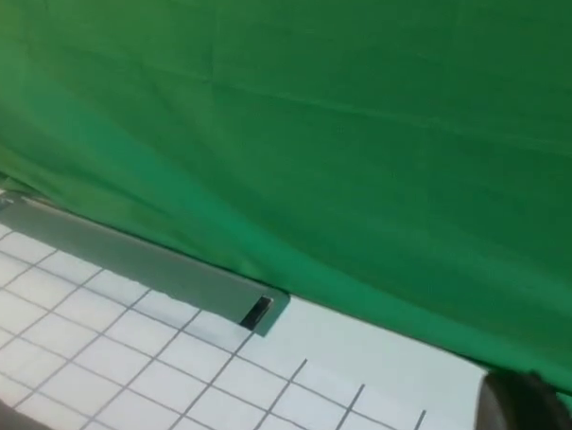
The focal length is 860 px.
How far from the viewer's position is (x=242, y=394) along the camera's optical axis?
628 millimetres

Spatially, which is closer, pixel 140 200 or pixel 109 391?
pixel 109 391

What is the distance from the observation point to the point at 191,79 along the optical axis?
0.711 m

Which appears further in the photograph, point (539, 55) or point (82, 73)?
point (82, 73)

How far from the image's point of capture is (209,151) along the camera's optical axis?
28.72 inches

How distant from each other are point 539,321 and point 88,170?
415mm

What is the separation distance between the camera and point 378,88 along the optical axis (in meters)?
0.652

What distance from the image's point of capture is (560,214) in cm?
64.2

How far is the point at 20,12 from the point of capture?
757 mm

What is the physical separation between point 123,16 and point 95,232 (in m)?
0.207

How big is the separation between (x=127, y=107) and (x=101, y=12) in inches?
3.27

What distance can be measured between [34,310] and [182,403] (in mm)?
156

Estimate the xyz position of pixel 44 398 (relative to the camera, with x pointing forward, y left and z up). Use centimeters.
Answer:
(58.9, 16.7, -12.7)

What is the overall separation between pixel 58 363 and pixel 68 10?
30.6cm

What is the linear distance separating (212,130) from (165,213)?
9.7 centimetres

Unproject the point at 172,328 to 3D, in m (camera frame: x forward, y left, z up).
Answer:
(0.688, 0.092, -0.091)

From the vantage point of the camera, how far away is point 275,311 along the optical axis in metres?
0.736

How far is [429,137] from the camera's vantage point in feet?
2.141

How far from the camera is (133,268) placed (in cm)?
75.8

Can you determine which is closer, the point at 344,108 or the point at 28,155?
the point at 344,108

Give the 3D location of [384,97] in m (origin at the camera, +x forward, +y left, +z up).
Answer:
(0.652, -0.074, 0.089)
